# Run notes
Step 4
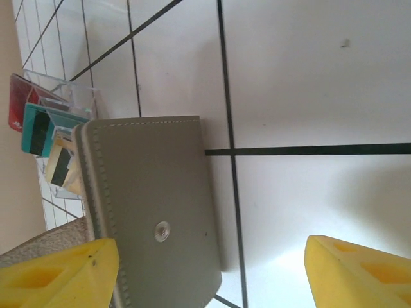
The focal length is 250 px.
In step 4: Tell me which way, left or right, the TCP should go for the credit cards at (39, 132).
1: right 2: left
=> 2
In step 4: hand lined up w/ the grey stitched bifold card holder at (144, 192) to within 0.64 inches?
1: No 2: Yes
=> 1
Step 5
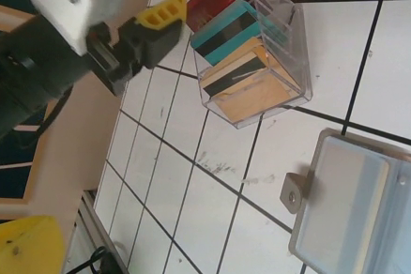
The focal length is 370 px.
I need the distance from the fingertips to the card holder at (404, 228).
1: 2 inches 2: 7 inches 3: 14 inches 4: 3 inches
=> 2
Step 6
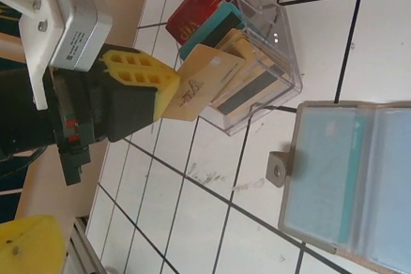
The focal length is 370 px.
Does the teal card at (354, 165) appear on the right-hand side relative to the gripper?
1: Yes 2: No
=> 1
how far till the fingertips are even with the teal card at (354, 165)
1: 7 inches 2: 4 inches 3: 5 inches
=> 3
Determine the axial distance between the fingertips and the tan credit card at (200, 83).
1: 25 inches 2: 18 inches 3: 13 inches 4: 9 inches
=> 4
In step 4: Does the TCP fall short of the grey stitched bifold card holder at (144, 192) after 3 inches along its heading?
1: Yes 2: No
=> 2
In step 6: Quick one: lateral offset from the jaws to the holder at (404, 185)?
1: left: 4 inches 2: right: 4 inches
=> 2
